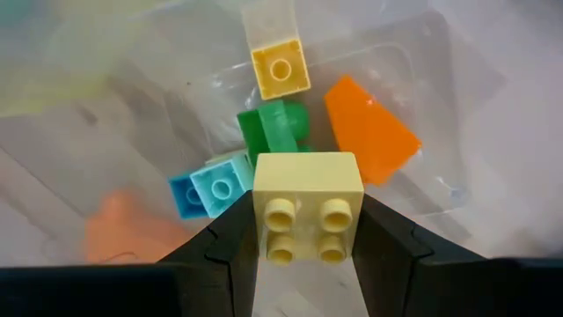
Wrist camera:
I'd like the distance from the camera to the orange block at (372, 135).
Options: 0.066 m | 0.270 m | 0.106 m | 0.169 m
0.169 m
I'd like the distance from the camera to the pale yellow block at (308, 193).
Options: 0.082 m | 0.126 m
0.082 m
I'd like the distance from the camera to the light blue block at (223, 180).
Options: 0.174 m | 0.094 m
0.174 m
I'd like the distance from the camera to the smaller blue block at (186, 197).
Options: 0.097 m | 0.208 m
0.208 m
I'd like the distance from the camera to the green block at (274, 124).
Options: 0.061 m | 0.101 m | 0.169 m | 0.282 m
0.169 m
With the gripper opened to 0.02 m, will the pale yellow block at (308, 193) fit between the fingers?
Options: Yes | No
No
